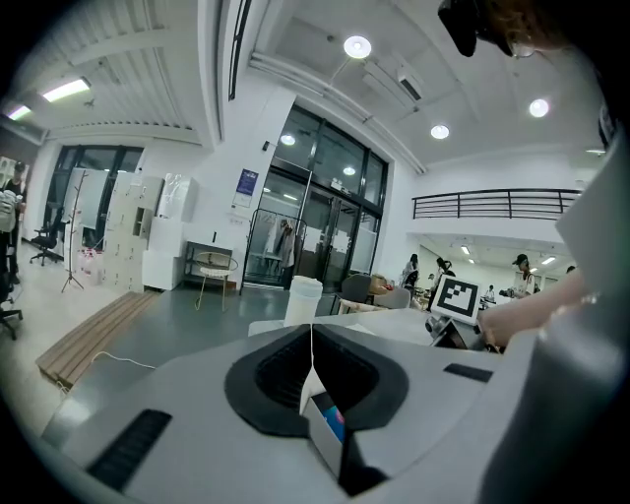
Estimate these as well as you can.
* **depth to the surface at [278, 175] (feet):** 9
* **depth to the surface at [307, 229] (feet):** 11
* **depth to the surface at [448, 218] (feet):** 11
* **depth to the surface at [187, 321] (feet):** 4
* **depth to the surface at [281, 159] (feet):** 9
* **depth to the surface at [365, 233] (feet):** 14
* **the surface at [281, 170] distance to camera (feet):** 9
* **the surface at [448, 218] to the surface at [365, 233] straight line (feet):** 8
